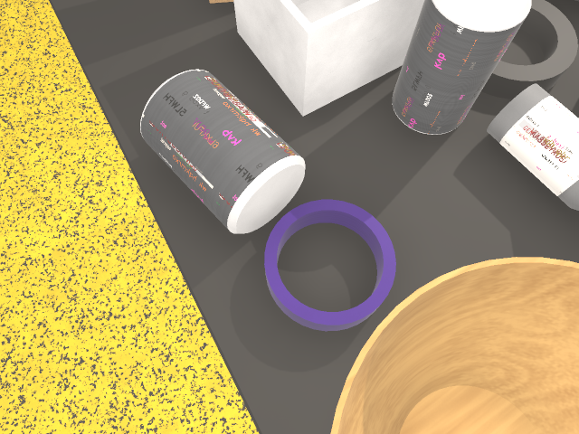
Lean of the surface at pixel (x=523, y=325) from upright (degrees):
26
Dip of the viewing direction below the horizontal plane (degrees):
66
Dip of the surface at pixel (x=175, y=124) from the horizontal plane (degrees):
32
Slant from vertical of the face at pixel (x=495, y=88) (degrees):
0
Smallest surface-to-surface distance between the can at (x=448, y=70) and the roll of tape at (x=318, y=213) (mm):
100
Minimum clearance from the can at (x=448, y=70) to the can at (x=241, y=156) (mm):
108
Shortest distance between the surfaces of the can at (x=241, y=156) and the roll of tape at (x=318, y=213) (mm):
11
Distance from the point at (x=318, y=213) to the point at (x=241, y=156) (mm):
79
